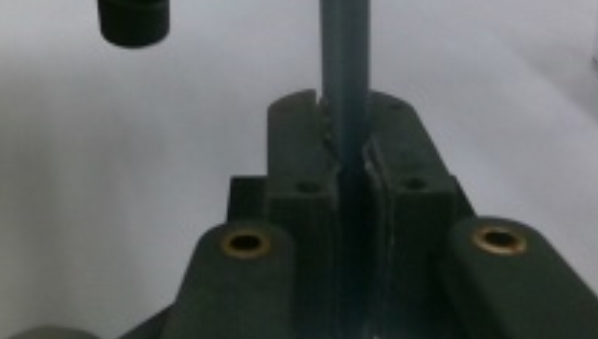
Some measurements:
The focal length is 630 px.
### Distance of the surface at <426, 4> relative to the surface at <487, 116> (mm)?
roughly 91 mm

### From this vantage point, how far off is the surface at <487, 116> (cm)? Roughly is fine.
roughly 26 cm

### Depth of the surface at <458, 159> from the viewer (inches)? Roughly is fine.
roughly 10 in

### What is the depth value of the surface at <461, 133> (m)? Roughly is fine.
roughly 0.26 m

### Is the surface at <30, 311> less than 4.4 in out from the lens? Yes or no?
no

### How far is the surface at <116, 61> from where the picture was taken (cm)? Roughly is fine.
roughly 34 cm

